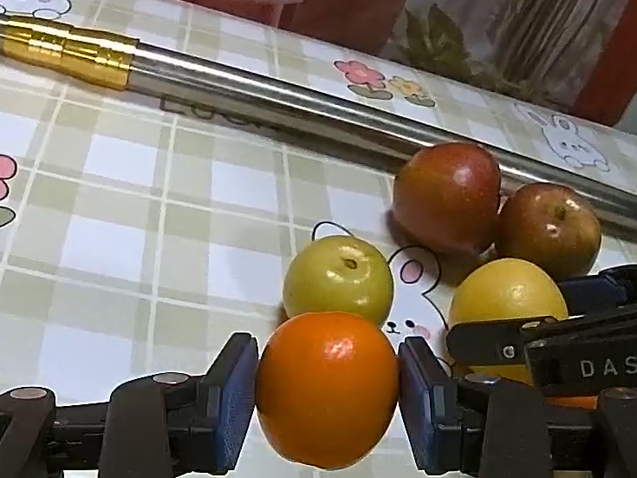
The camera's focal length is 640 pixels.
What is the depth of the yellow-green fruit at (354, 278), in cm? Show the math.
Physical span ≈ 4.3 cm
Edges: (287, 273), (393, 282)
Span in pixels = √((393 - 287)² + (282 - 273)²) = 106 px
Distance from the camera = focal length · physical span / span in pixels = 640 · 4.3 / 106 = 26.0 cm
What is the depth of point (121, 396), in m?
0.094
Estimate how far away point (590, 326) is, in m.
0.200
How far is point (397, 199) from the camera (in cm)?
33.4
